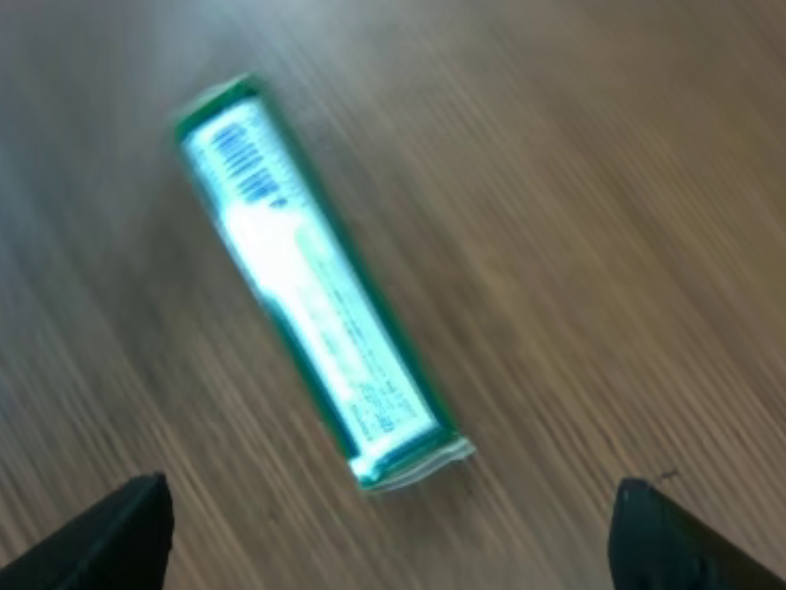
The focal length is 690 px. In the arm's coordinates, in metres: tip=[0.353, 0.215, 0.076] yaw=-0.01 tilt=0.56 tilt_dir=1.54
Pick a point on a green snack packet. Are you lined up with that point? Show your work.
Green snack packet: at (399, 437)
Where the gripper would land: (385, 457)
Offset right in the image ≈ 0.003 m
Offset up in the image ≈ 0.004 m
Image right, in the arm's axes = (cos(yaw), sin(yaw)) = (cos(-0.01), sin(-0.01)) = (1.000, -0.010)
Image up, in the arm's axes = (-sin(yaw), cos(yaw)) = (0.010, 1.000)
Move = offset right × image right + offset up × image up = 0.003 × (1.000, -0.010) + 0.004 × (0.010, 1.000) = (0.003, 0.004) m
Target = tip + move = (0.353, 0.215) + (0.003, 0.004) = (0.356, 0.219) m
Length of the move = √(0.003² + 0.004²) = 0.005 m
Lined up (within 0.02 m)? 0.005 < 0.02, so yes
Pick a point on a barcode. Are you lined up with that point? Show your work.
Barcode: at (252, 177)
Where the gripper would land: (385, 457)
Offset right in the image ≈ -0.030 m
Offset up in the image ≈ 0.059 m
Image right, in the arm's axes = (cos(yaw), sin(yaw)) = (cos(-0.01), sin(-0.01)) = (1.000, -0.010)
Image up, in the arm's axes = (-sin(yaw), cos(yaw)) = (0.010, 1.000)
Move = offset right × image right + offset up × image up = -0.030 × (1.000, -0.010) + 0.059 × (0.010, 1.000) = (-0.029, 0.059) m
Target = tip + move = (0.353, 0.215) + (-0.029, 0.059) = (0.324, 0.274) m
Length of the move = √((-0.029)² + 0.059²) = 0.066 m
Lined up (within 0.02 m)? 0.066 ≥ 0.02, so no
